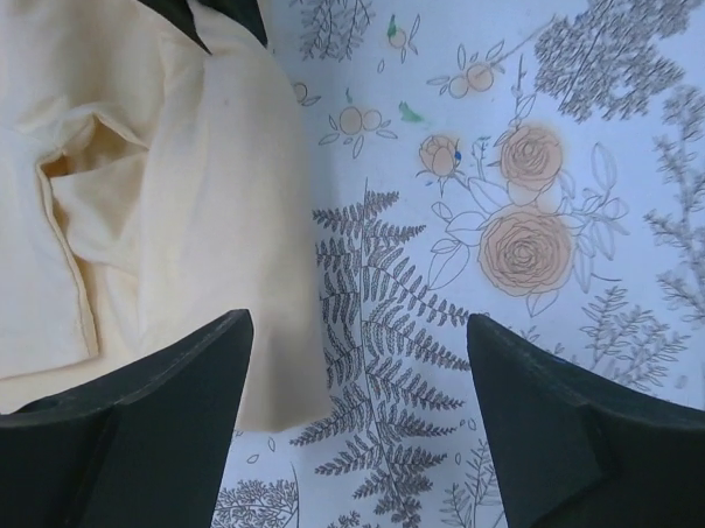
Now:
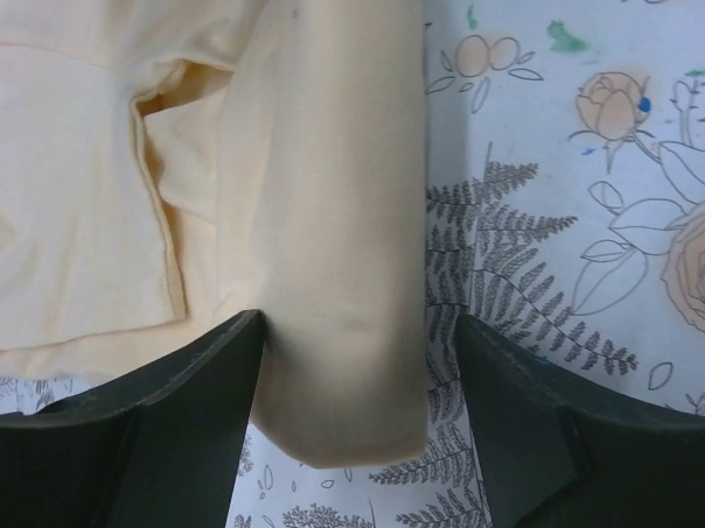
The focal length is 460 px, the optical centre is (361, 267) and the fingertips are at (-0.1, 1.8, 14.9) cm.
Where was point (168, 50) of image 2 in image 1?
[76, 109]
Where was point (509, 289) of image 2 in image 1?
[387, 277]
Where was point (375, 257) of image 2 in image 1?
[296, 262]
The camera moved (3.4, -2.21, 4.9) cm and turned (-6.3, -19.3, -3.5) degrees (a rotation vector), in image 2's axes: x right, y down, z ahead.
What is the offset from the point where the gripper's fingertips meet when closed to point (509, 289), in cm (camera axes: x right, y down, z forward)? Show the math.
Same point in image 1: (387, 277)
Lens distortion: small
Without the rotation = (387, 277) rotated by (6.3, 19.3, 3.5) degrees = (553, 231)
Disparity in y = 231 - 289 = -58 px
Pixels from centre = 231 - 267 = -36 px
Depth = (focal length · move down - pixels from centre · move ahead) / disparity = (460 · (-2.21) - (-36) · 4.9) / (-58) = (-1016.6 - (-176.4)) / (-58) = -840.2 / (-58) = 14.5 cm
Right of the camera = (x - centre x) · depth / focal length = (509 - 361) · 14.5 / 460 = 4.7 cm
Down from the camera = (y - centre y) · depth / focal length = (289 - 267) · 14.5 / 460 = 0.7 cm
From the fingertips = (right, down, depth) - fingertips = (4.7, 0.7, 14.5) - (-0.1, 1.8, 14.9) = (4.8, -1.1, -0.4) cm
Is that point where the fingertips would close? maybe
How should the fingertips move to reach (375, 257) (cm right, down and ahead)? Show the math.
Same point in image 1: (296, 262)
Lens distortion: small
Without the rotation = (296, 262) rotated by (6.3, 19.3, 3.5) degrees = (455, 211)
Disparity in x = 455 - 375 = 80 px
Pixels from centre = 455 - 361 = 94 px
Depth = (focal length · move right - pixels from centre · move ahead) / disparity = (460 · 3.4 - 94 · 4.9) / 80 = (1564 - 460.6) / 80 = 1103.4 / 80 = 13.8 cm
Right of the camera = (x - centre x) · depth / focal length = (375 - 361) · 13.8 / 460 = 0.4 cm
Down from the camera = (y - centre y) · depth / focal length = (257 - 267) · 13.8 / 460 = -0.3 cm
From the fingertips = (right, down, depth) - fingertips = (0.4, -0.3, 13.8) - (-0.1, 1.8, 14.9) = (0.5, -2.1, -1.1) cm
Is that point where the fingertips would close? no
